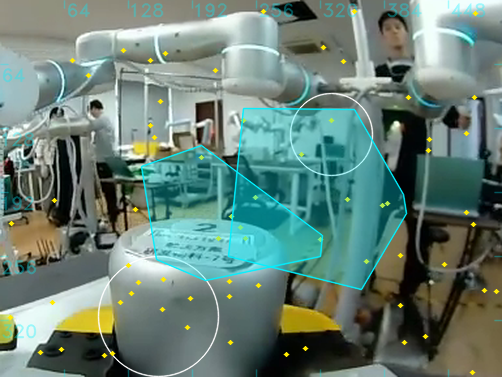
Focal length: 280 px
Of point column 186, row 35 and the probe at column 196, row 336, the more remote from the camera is point column 186, row 35.
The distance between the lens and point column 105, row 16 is 2.50 meters.
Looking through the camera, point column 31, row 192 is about 3.15 meters away.
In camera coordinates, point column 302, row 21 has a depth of 3.09 meters.
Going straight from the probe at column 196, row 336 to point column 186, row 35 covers 0.59 meters.
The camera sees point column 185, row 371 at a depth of 0.06 meters.
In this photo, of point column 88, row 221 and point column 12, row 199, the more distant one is point column 88, row 221.
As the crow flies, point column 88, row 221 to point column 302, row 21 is 3.36 meters.
